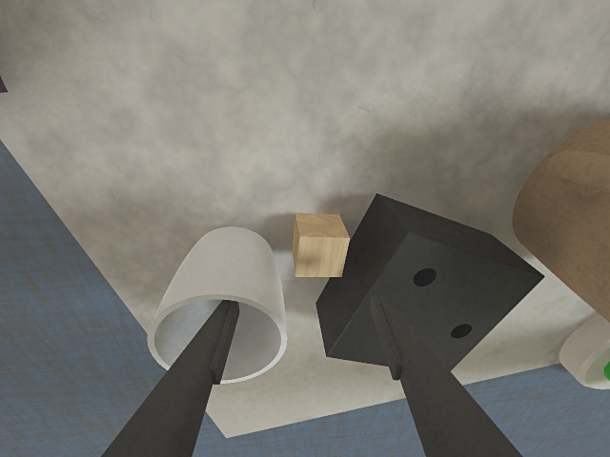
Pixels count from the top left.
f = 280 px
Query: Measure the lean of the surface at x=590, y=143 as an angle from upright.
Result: 7°
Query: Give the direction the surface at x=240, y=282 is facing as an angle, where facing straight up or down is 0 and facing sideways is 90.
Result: 89°
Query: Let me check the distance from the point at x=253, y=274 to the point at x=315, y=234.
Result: 3.3cm
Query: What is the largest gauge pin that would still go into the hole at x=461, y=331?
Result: 1.1cm
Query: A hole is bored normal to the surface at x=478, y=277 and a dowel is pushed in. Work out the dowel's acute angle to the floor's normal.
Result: 0°
